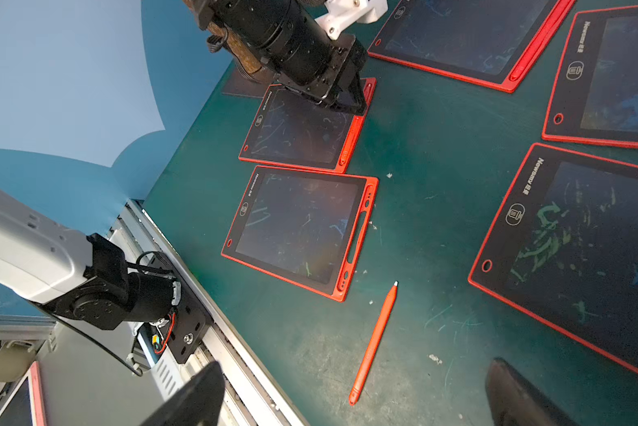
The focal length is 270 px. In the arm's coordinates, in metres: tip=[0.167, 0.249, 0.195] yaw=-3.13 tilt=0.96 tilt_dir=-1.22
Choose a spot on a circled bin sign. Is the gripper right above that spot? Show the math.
Circled bin sign: pixel (514, 215)
Going straight down, the gripper lands at: (440, 365)
Offset right in the image: about 0.083 m
Offset up in the image: about 0.121 m
Image right, in the arm's axes = (cos(yaw), sin(yaw)) = (cos(-3.13), sin(-3.13)) = (-1.000, -0.012)
Image up, in the arm's axes = (-sin(yaw), cos(yaw)) = (0.012, -1.000)
Move = offset right * image right + offset up * image up = 0.083 * (-1.000, -0.012) + 0.121 * (0.012, -1.000) = (-0.082, -0.122) m
Target = tip + move = (0.167, 0.249) + (-0.082, -0.122) = (0.085, 0.127) m
Distance to move = sqrt((-0.082)^2 + (-0.122)^2) = 0.147 m
Lined up (within 0.02 m)? 0.147 >= 0.02, so no
